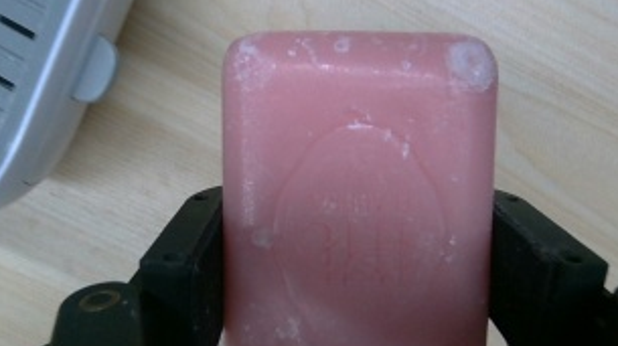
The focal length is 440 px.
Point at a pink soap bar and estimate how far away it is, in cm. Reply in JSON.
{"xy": [359, 110], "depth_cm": 7.6}
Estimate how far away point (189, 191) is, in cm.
17.8
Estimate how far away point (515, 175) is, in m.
0.178
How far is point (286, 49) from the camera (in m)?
0.077
